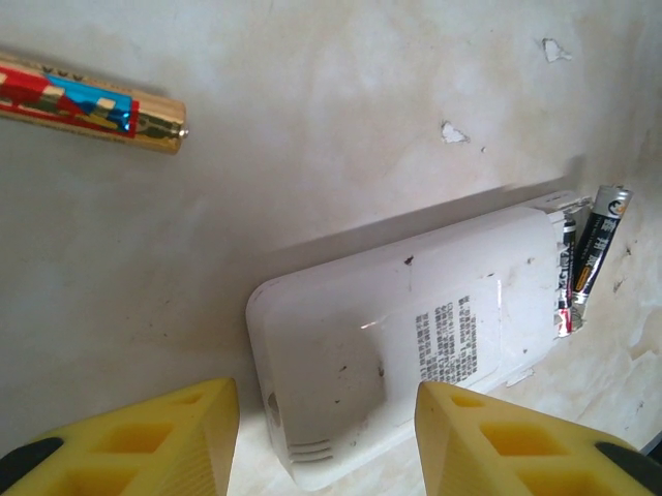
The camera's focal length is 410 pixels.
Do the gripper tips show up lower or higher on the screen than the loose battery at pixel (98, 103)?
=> lower
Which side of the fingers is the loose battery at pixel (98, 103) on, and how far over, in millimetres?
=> left: 39 millimetres
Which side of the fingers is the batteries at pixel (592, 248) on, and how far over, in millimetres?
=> right: 88 millimetres
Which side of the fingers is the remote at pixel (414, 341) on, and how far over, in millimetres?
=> right: 22 millimetres
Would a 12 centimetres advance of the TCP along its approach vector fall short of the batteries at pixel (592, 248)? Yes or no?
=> no
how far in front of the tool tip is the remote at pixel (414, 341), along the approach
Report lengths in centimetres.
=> 1.2 centimetres
